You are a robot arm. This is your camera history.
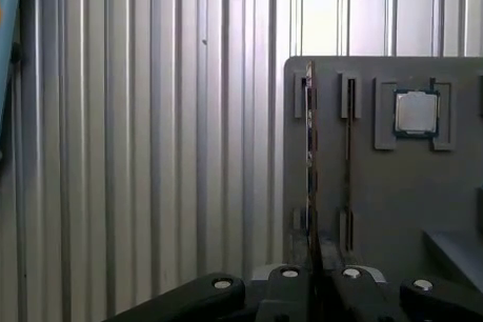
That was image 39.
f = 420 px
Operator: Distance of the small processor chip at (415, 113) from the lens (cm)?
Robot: Approximately 32.6 centimetres
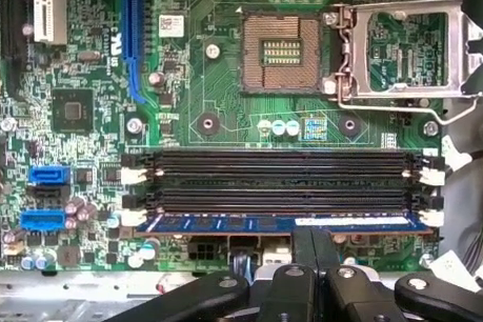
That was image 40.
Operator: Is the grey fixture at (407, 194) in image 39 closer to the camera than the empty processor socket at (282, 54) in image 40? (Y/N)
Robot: N
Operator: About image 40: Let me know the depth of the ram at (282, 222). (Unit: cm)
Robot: Approximately 20.2 centimetres
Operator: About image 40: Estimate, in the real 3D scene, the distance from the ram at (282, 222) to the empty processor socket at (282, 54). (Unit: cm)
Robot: Approximately 8.6 centimetres
